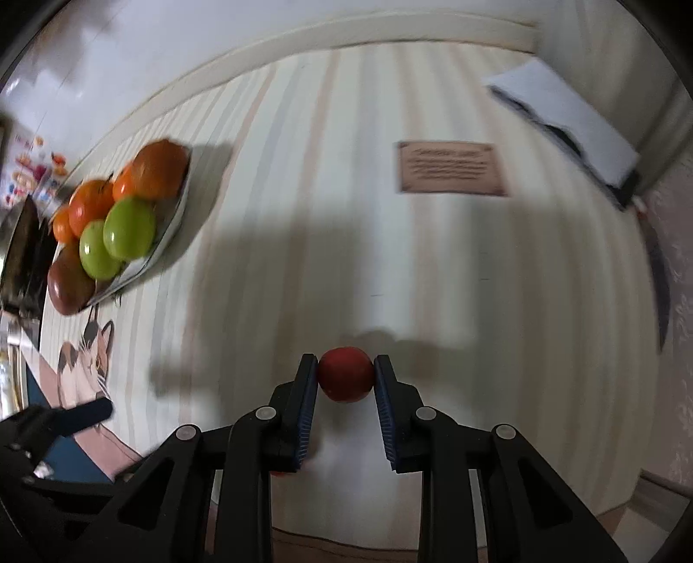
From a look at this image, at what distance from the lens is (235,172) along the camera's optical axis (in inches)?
7.93

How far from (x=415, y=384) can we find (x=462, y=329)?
1.50 inches

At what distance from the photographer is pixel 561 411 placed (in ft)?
0.345

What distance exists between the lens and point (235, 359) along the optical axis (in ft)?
0.520

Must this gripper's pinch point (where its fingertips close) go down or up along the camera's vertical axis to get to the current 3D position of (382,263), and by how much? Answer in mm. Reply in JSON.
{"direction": "up", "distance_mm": 54}

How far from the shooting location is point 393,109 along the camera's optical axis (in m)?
0.180

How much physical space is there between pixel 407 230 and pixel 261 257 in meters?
0.095

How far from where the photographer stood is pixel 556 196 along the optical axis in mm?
133

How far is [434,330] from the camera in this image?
0.136 metres

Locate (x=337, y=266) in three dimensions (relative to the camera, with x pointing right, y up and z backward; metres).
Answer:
(-0.004, 0.016, -0.157)

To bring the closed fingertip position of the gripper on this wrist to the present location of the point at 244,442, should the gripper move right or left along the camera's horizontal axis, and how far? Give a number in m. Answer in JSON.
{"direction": "left", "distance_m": 0.029}

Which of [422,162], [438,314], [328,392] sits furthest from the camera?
[422,162]

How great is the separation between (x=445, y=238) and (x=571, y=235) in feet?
0.303

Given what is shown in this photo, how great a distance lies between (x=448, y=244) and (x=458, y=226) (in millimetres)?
14

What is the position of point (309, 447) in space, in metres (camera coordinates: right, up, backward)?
(-0.020, -0.087, -0.135)

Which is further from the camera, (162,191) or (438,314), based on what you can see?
(162,191)

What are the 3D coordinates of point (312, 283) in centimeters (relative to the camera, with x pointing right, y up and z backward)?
(-1.9, 0.6, -15.8)

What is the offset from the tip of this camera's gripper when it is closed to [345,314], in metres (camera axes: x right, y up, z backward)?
(-0.001, 0.025, -0.020)

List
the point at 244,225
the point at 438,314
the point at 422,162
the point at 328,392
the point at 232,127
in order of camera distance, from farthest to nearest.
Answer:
1. the point at 232,127
2. the point at 244,225
3. the point at 422,162
4. the point at 438,314
5. the point at 328,392

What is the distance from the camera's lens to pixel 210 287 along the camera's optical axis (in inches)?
6.96

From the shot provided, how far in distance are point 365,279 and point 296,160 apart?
112mm

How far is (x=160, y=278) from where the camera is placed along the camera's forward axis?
195 millimetres

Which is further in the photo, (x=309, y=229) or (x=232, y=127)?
(x=232, y=127)

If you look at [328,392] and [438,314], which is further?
[438,314]

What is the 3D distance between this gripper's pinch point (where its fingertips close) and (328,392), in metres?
0.018

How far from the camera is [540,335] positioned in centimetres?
12.0
